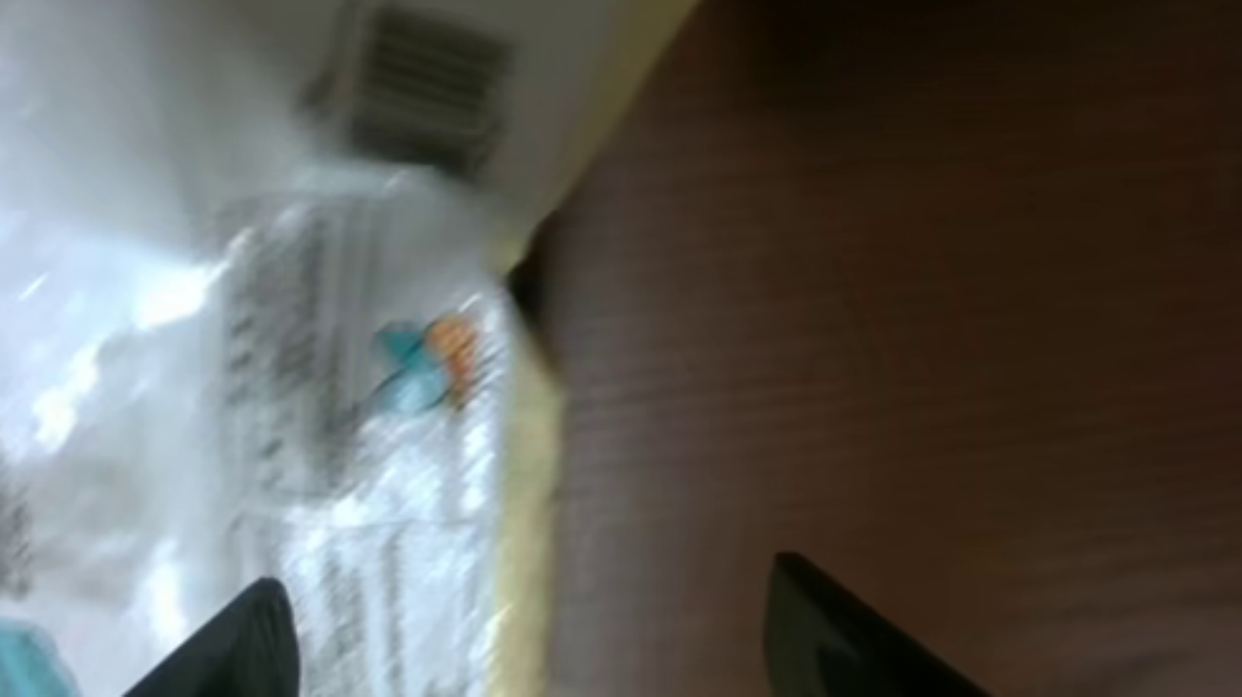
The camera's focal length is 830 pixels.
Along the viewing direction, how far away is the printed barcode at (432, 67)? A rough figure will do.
roughly 13 cm
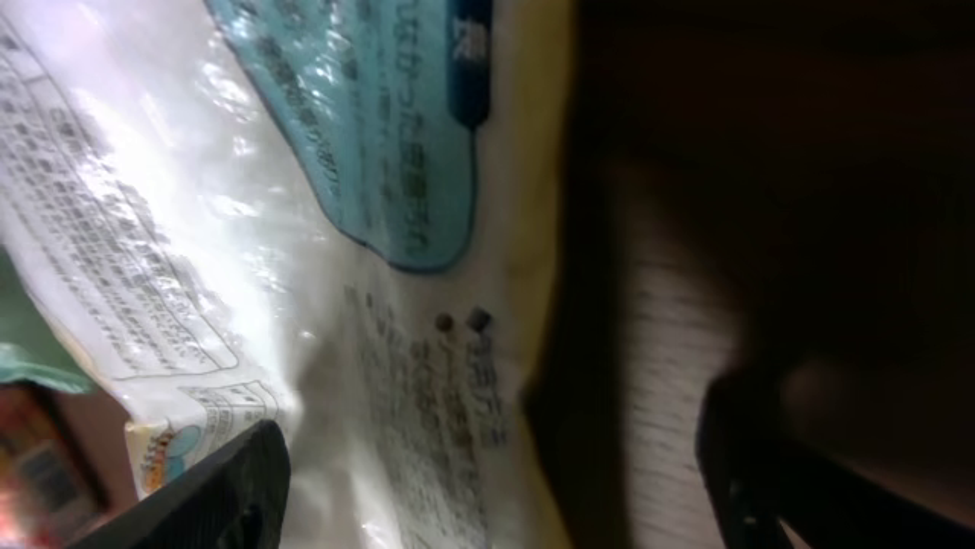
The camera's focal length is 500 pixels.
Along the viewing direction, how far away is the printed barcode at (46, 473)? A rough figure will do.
roughly 20 cm
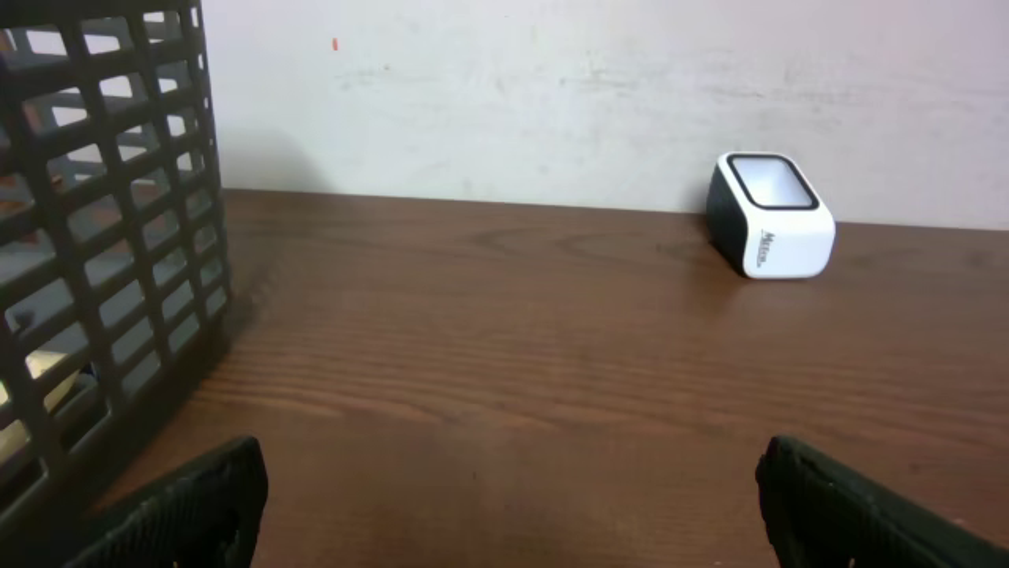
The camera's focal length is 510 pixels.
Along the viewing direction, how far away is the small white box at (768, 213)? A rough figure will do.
roughly 46 cm
